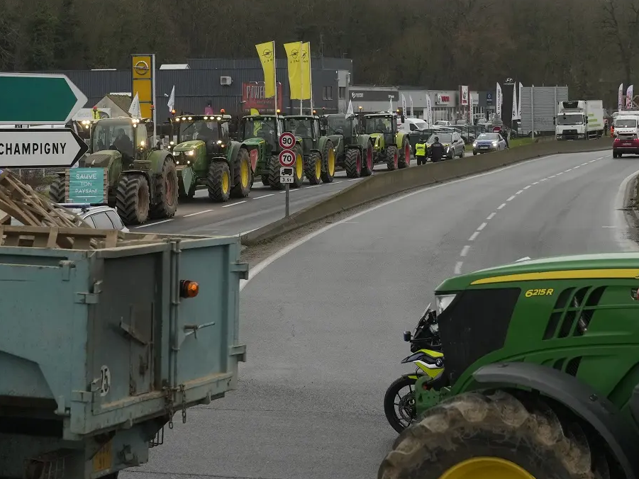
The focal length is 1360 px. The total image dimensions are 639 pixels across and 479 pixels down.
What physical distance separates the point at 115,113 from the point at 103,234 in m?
33.7

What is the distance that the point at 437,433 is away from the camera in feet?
22.0

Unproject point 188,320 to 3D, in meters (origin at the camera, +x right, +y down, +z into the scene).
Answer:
(-0.76, 0.47, 8.04)

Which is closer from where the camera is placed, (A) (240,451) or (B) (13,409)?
(B) (13,409)

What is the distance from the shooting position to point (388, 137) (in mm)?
61794

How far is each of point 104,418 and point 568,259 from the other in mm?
2674

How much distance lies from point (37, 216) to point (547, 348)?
169 inches

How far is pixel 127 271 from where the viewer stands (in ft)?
24.8

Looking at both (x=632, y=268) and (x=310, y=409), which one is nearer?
(x=632, y=268)

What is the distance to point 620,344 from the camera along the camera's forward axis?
22.9 feet

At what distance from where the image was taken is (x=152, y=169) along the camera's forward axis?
36.2 meters

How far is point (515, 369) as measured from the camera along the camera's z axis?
6908 mm

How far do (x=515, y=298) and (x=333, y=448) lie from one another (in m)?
4.73

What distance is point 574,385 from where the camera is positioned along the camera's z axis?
680cm

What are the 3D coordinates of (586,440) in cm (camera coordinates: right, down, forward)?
(131, 99, 663)

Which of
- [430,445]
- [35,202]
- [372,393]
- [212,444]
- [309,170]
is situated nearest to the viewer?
[430,445]

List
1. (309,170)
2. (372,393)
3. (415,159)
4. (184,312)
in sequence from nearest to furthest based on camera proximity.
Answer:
(184,312) < (372,393) < (309,170) < (415,159)

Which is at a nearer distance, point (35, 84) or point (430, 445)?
point (430, 445)

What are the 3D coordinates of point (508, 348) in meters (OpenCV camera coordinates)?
(1.03, 0.59, 7.35)

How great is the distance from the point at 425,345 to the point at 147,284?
414cm

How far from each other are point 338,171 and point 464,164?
5.76m

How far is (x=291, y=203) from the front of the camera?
42.2 meters

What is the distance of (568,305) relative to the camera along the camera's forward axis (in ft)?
23.6
